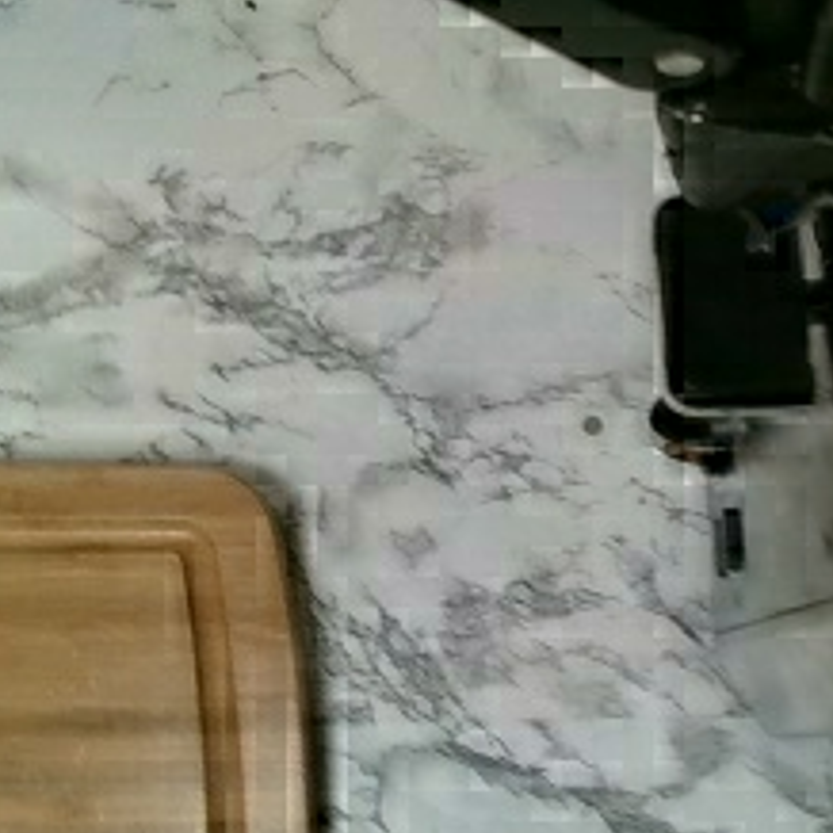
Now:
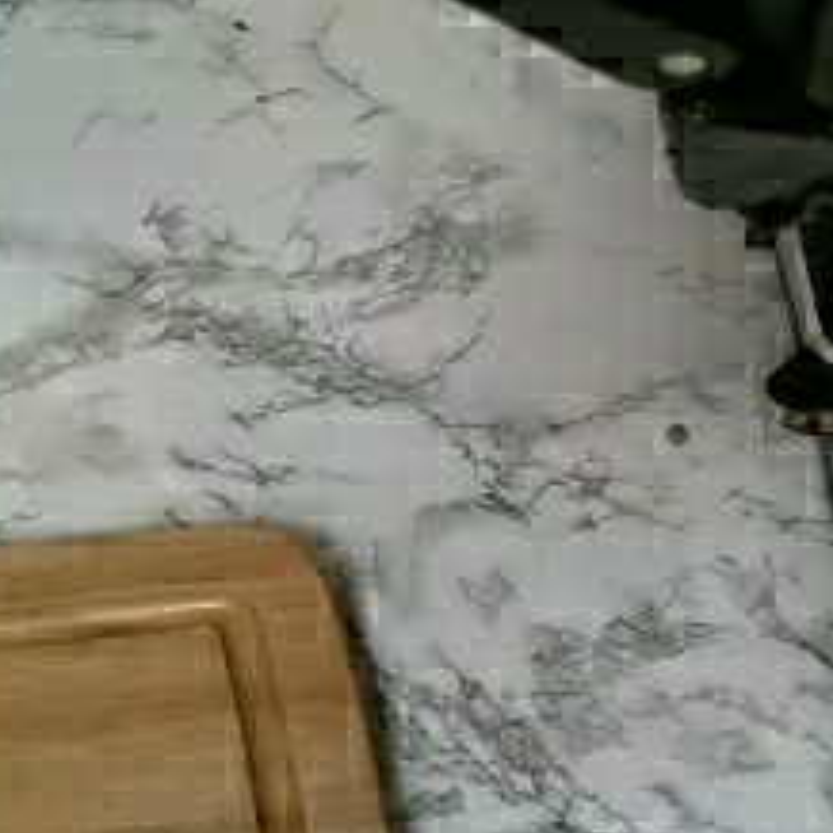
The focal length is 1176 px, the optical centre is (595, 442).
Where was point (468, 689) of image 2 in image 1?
[386, 623]
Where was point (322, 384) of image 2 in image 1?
[291, 346]
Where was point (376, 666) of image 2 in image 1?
[312, 594]
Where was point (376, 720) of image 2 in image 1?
[308, 639]
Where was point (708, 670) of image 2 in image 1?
[590, 631]
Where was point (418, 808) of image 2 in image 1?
[336, 715]
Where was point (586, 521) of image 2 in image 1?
[504, 492]
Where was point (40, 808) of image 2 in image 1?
[26, 684]
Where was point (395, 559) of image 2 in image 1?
[338, 507]
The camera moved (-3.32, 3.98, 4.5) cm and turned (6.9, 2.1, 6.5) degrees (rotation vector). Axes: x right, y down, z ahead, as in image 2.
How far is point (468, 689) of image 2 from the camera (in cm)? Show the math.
Match in image 1: (386, 623)
Lens distortion: small
With the camera's turn undone = (386, 623) rotated by (-6.9, -2.1, -6.5) degrees = (366, 799)
Shift in y = 799 − 689 = 110 px
Pixels from centre = 799 − 442 = 357 px
Depth = (focal length × move down − pixels from centre × move ahead) / shift = (1176 × 3.98 − 357 × 4.5) / 110 = (4680.48 − 1606.5) / 110 = 3073.98 / 110 = 27.9 cm
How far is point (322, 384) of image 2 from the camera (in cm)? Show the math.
Match in image 1: (291, 346)
Lens distortion: small
With the camera's turn undone = (291, 346) rotated by (-6.9, -2.1, -6.5) degrees = (244, 525)
Shift in y = 525 − 384 = 141 px
Pixels from centre = 525 − 442 = 83 px
Depth = (focal length × move down − pixels from centre × move ahead) / shift = (1176 × 3.98 − 83 × 4.5) / 141 = (4680.48 − 373.5) / 141 = 4306.98 / 141 = 30.5 cm
